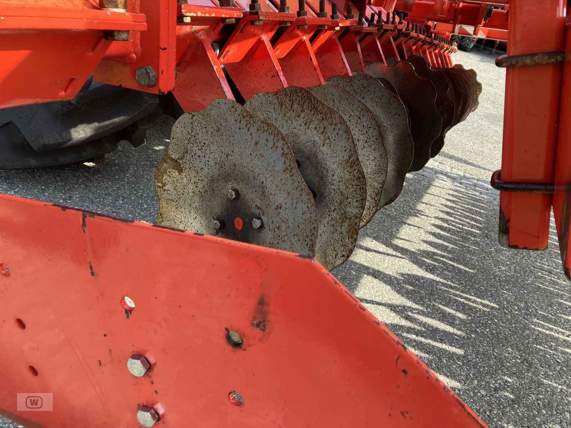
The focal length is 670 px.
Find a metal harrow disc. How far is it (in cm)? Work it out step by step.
Pixel: (321, 165)
Edge pixels: (291, 86), (352, 250)
Size in pixels = sqrt((352 - 291)^2 + (250 - 86)^2) = 175 px
Physical size ≈ 46.7 cm
Distance from the camera = focal length * physical size / size in pixels = 670 * 46.7 / 175 = 178.8 cm
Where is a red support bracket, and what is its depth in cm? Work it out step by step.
Pixel: (201, 57)
Edge pixels: (195, 111), (207, 7)
Size in pixels = sqrt((207 - 195)^2 + (111 - 7)^2) = 105 px
Physical size ≈ 28.4 cm
Distance from the camera = focal length * physical size / size in pixels = 670 * 28.4 / 105 = 181.2 cm
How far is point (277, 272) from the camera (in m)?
1.089
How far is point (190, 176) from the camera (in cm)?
173.4
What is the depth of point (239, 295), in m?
1.126
